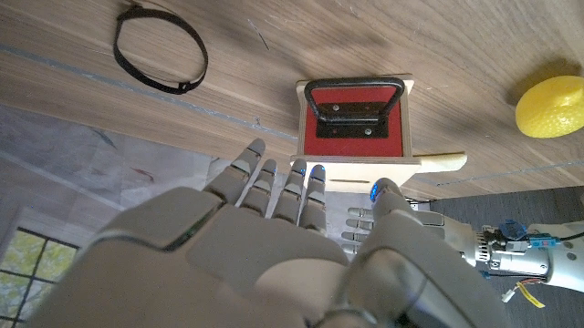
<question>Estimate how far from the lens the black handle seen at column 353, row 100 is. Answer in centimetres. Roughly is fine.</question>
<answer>25cm</answer>
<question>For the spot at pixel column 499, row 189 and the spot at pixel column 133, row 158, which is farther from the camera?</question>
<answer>the spot at pixel column 499, row 189</answer>
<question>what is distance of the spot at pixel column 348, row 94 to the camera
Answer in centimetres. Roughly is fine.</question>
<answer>25cm</answer>
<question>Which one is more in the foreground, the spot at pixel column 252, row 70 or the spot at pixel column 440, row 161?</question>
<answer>the spot at pixel column 252, row 70</answer>
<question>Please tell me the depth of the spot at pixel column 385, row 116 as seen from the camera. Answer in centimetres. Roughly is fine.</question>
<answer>24cm</answer>
